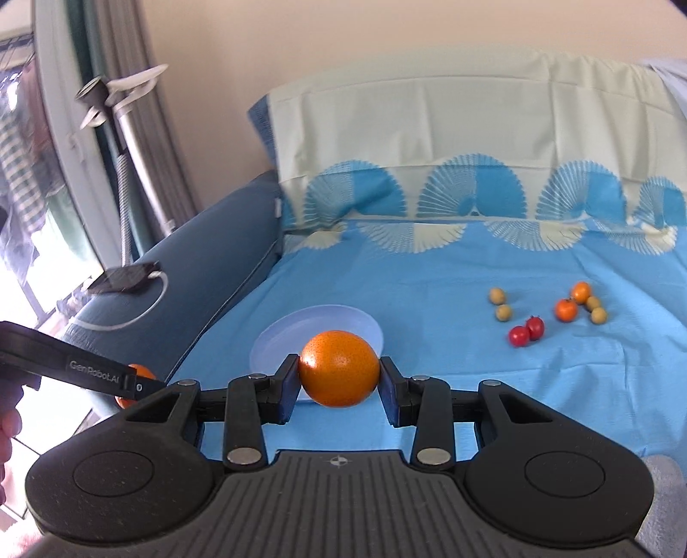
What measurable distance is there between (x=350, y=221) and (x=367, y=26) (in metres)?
0.54

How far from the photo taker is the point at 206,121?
94.1 centimetres

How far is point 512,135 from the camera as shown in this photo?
0.59 meters

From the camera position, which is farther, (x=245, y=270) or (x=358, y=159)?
(x=358, y=159)

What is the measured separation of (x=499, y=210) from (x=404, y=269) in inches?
11.60

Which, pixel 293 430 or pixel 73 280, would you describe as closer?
pixel 293 430

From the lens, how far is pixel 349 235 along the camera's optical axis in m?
0.76

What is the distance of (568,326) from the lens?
1.288 feet

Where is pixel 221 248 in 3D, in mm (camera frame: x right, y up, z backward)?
(-235, 78, -600)

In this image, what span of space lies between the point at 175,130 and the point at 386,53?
0.82 metres

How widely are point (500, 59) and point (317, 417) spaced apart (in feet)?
2.61

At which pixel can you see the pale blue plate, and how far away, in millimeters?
(275, 344), 492 millimeters

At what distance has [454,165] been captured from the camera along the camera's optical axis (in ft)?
2.17

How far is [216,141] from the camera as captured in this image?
0.98m

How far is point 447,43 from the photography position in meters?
0.59

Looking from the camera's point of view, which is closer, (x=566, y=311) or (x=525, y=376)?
(x=525, y=376)

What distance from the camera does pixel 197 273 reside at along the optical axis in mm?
527

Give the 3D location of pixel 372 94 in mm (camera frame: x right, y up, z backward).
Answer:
(72, 449, -648)
